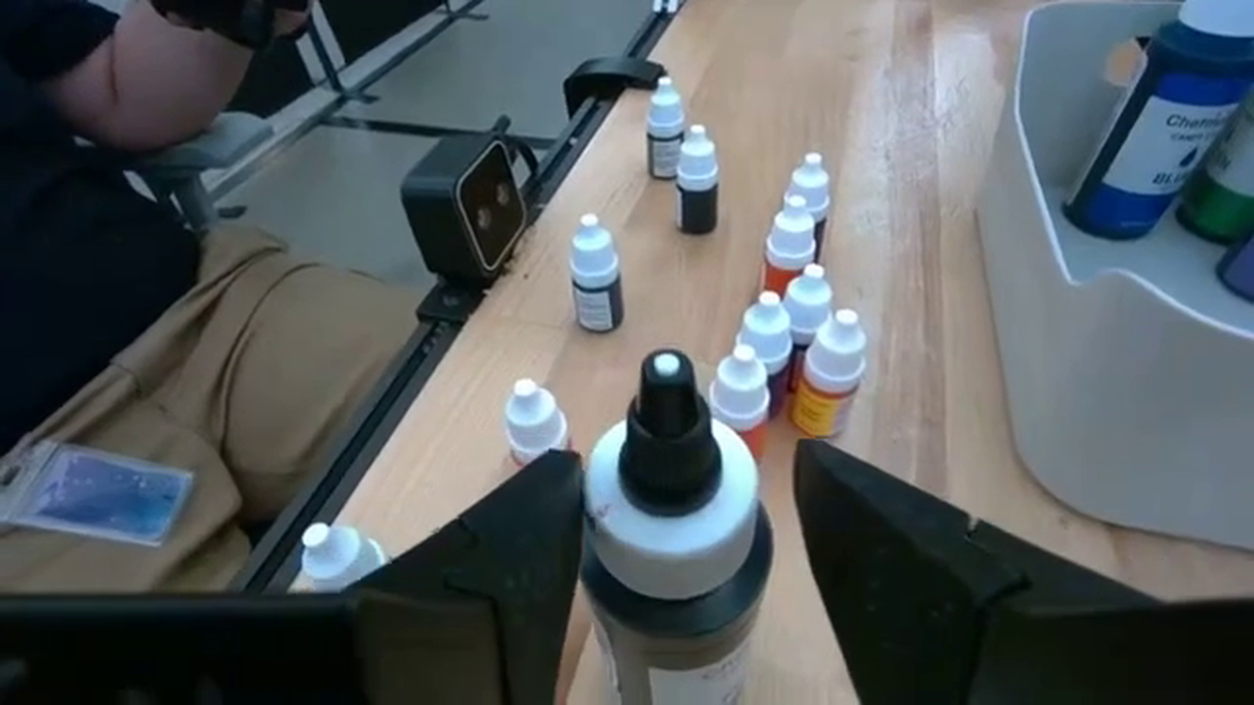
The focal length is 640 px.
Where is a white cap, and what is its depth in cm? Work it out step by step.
Location: (537, 431)
Edges: (506, 426), (560, 409)
Apparent span = √((560 - 506)² + (426 - 409)²) = 57 px
Real span ≈ 1.6 cm
Depth = focal length × real span / apparent span = 640 × 1.6 / 57 = 18.0 cm
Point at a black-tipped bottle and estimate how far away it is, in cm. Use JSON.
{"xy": [676, 547], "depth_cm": 9.0}
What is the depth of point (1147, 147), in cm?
23.8
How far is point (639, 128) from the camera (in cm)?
36.4
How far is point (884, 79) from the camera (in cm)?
38.8
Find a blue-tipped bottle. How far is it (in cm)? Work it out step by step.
Location: (1182, 100)
Edges: (1128, 92), (1212, 143)
Apparent span = √((1212 - 1128)² + (143 - 92)²) = 98 px
Real span ≈ 3.4 cm
Depth = focal length × real span / apparent span = 640 × 3.4 / 98 = 22.2 cm
